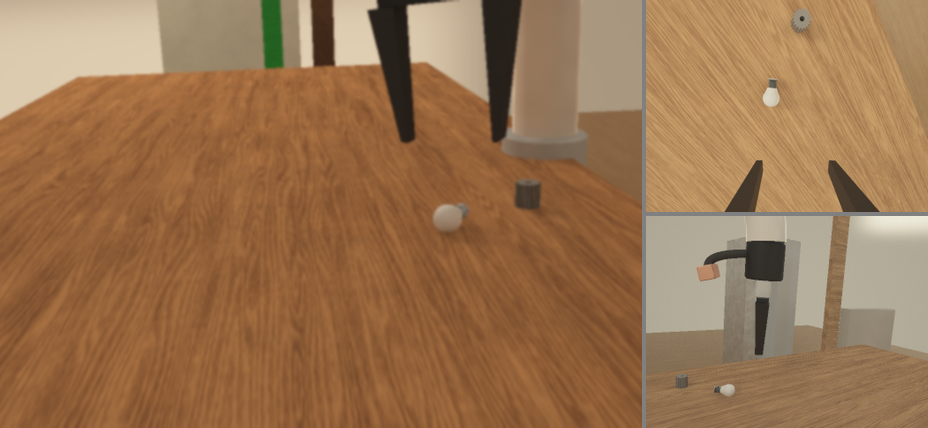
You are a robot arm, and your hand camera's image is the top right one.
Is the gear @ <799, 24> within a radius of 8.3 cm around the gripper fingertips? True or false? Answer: False
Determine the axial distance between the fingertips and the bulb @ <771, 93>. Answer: Around 6.3 cm
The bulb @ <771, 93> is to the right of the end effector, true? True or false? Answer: False
